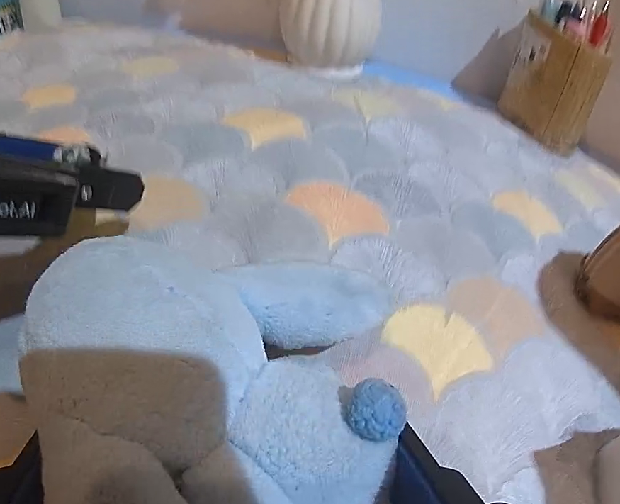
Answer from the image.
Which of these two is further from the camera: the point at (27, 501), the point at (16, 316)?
The point at (16, 316).
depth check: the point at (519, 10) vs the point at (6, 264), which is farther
The point at (519, 10).
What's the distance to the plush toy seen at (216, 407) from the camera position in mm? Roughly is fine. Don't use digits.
Ninety-two millimetres.
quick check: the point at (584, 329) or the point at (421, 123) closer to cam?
The point at (584, 329).
